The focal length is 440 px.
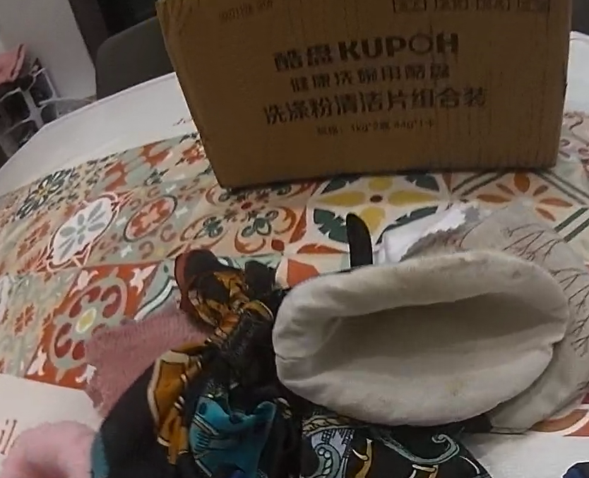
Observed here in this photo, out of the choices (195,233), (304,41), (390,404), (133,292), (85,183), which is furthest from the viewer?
(85,183)

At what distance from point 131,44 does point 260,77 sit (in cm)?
68.7

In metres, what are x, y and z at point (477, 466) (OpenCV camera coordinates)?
(0.055, 0.069, 0.111)

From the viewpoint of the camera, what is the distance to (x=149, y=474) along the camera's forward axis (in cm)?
12.0

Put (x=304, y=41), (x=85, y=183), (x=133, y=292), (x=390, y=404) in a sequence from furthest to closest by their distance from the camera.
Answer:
(x=85, y=183) > (x=133, y=292) > (x=304, y=41) > (x=390, y=404)

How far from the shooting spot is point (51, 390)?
0.24 meters

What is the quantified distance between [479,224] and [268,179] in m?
0.16

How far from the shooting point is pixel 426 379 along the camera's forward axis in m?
0.12

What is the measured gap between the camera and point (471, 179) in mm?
260

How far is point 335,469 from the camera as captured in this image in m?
0.11

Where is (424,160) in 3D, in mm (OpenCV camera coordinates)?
(79, -52, 267)

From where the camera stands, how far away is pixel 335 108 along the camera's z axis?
256 mm

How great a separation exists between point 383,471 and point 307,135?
212mm

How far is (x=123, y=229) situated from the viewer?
0.34m

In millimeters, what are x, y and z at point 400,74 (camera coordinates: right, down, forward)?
(54, -96, 231)

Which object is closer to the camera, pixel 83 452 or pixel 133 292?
pixel 83 452

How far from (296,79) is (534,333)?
0.19 metres

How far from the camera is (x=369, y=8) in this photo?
209mm

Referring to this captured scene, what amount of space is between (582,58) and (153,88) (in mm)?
634

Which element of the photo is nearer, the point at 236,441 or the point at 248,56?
the point at 236,441

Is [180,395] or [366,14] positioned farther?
[366,14]

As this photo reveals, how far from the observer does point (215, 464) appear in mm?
122

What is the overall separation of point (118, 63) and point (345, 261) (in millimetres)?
793
